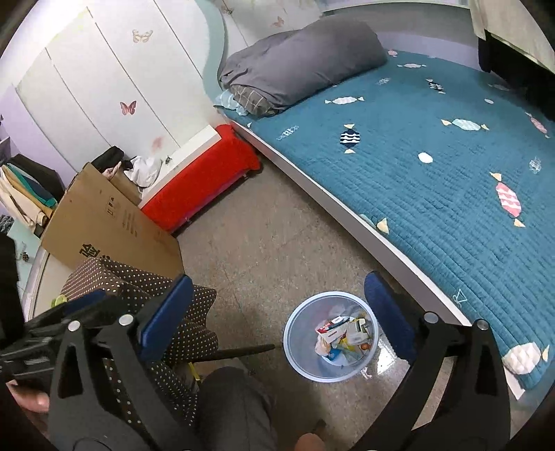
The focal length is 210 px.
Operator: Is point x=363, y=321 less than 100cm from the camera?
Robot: Yes.
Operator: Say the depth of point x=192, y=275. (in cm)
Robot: 113.8
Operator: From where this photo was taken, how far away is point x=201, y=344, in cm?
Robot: 36.2
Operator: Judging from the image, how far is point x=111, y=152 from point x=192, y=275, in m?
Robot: 0.965
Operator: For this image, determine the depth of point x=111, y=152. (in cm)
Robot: 104.4
